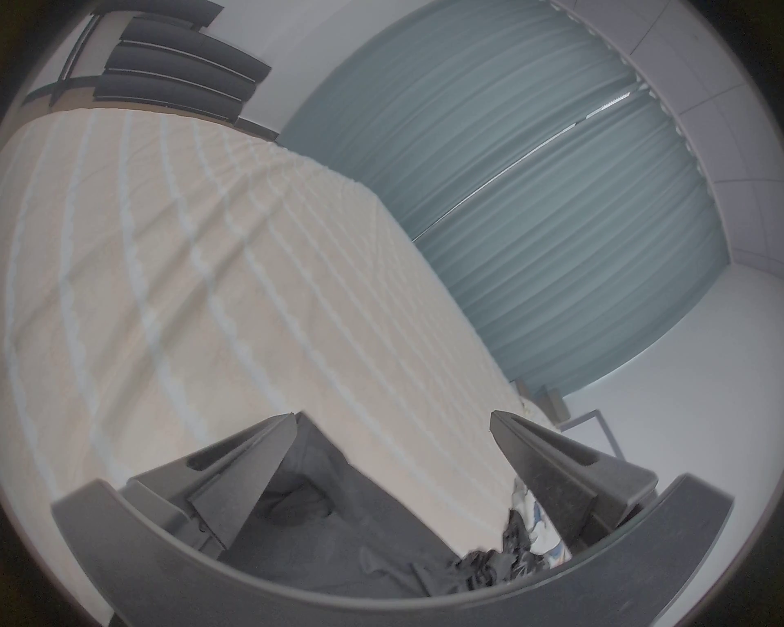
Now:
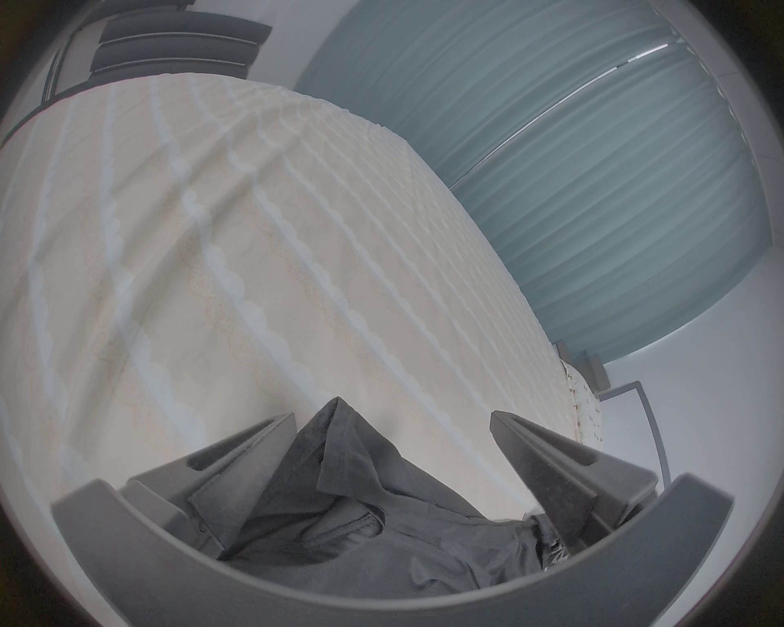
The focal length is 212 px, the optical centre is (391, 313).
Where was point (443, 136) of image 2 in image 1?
[410, 192]
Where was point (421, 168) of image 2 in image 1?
[387, 223]
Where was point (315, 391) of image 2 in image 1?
[285, 407]
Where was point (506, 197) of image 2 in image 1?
[464, 249]
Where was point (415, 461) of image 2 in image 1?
[362, 469]
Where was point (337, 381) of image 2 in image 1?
[301, 401]
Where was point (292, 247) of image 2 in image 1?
[272, 300]
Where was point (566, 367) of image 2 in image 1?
[524, 402]
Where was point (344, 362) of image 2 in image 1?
[307, 388]
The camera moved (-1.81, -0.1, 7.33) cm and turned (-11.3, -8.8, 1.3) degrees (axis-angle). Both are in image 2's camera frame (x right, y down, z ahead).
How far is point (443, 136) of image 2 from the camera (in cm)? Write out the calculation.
In image 1: (410, 192)
Lens distortion: too large to triangulate
Estimated depth: about 103.3 cm
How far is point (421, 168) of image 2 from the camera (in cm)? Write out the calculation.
In image 1: (387, 223)
Lens distortion: too large to triangulate
Estimated depth: about 74.9 cm
